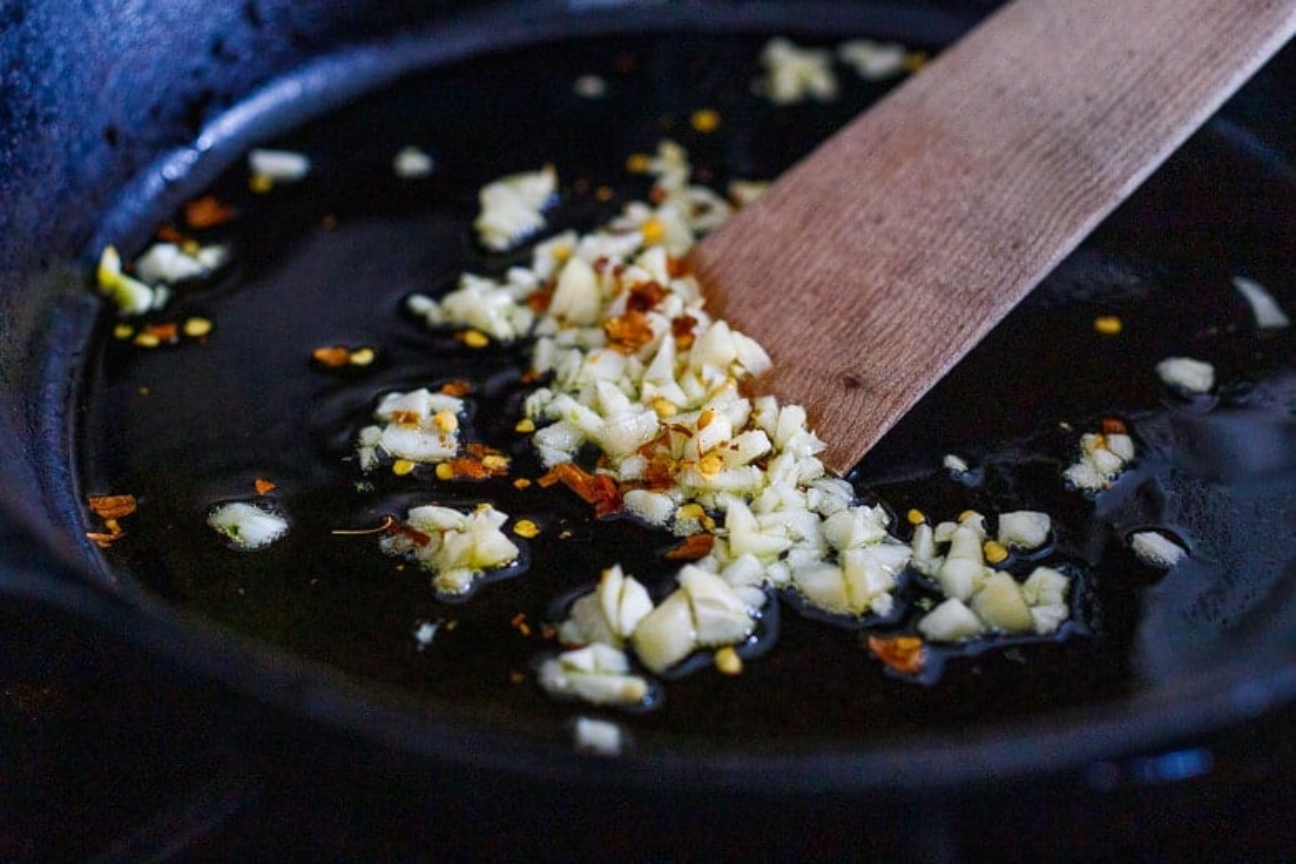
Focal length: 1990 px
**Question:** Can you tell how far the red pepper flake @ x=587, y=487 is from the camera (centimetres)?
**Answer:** Around 30.7 cm.

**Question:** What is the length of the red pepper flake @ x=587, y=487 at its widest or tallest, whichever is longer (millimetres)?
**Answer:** I'd put the red pepper flake @ x=587, y=487 at 12 mm.

